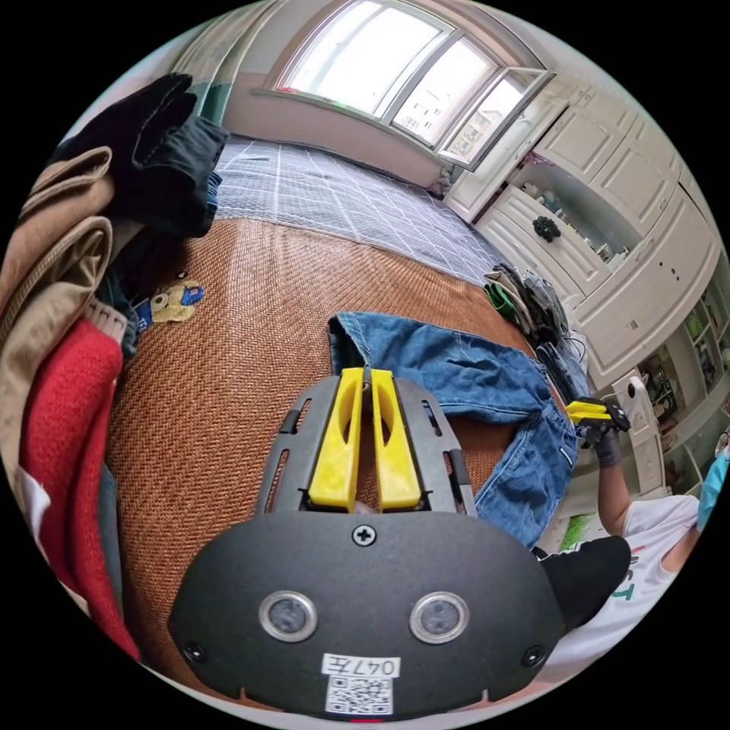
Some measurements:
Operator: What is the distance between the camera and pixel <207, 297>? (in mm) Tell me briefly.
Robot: Pixel <207, 297> lies at roughly 414 millimeters from the camera.
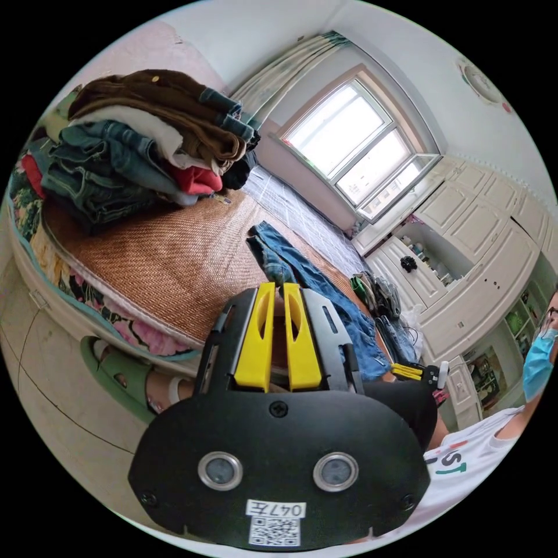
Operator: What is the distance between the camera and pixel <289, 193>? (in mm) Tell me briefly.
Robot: Pixel <289, 193> lies at roughly 3478 millimeters from the camera.
